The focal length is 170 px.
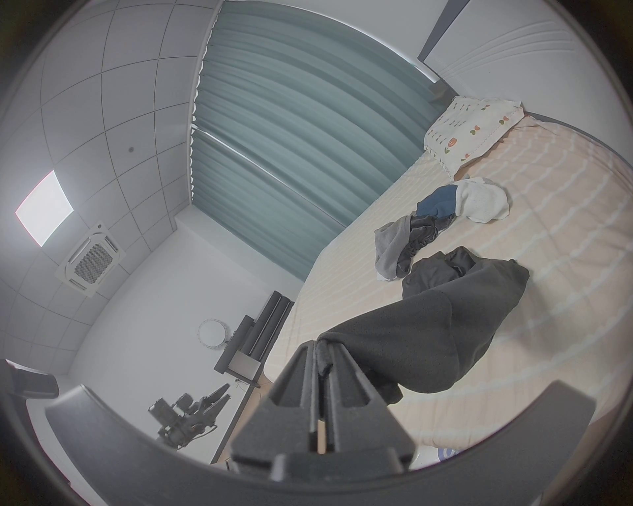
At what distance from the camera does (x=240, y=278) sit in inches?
123.37

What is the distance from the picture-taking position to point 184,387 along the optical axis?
191.2 cm

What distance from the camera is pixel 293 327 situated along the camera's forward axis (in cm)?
120.6

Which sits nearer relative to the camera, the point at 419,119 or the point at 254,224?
the point at 419,119

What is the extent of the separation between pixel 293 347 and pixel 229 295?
2421 mm

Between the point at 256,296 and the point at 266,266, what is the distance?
631 mm

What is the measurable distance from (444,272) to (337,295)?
0.65 metres

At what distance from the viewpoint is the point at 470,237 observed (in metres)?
0.37

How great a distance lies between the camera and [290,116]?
4.499 ft

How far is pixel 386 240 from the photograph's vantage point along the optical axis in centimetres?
58.6

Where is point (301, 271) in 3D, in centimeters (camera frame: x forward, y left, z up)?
(312.3, 25.6, -33.3)

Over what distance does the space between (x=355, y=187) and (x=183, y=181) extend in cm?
278.0

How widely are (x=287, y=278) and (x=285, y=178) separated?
1915 millimetres

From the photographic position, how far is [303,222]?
2296 mm

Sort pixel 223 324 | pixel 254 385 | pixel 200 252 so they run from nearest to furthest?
pixel 254 385 < pixel 223 324 < pixel 200 252

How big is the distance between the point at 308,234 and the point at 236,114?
1.77m

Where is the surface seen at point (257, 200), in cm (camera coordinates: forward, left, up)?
(228.3, 82.0, 74.2)

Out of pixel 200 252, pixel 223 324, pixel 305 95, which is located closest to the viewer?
pixel 305 95

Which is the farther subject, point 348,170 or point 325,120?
point 348,170

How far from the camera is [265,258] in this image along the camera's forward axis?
3.18 metres

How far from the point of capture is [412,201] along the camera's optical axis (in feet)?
2.55

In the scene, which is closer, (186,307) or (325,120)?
(325,120)

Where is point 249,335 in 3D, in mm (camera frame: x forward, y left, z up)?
(2484, 1061, -1322)
